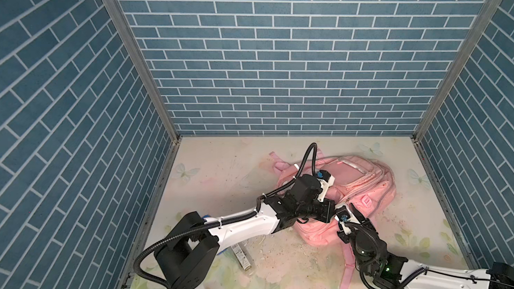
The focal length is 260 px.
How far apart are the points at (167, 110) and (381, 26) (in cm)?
92.9
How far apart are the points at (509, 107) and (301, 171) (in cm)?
66.4
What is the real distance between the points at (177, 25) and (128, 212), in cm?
67.5
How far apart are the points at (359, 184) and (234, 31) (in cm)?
67.2
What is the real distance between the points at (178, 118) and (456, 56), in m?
1.18
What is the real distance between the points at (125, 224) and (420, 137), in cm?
131.7
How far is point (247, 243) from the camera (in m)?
0.90
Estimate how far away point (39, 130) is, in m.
0.58
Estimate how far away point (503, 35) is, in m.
0.79
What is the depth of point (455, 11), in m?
0.85
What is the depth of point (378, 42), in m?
0.92
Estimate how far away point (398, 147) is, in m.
1.22
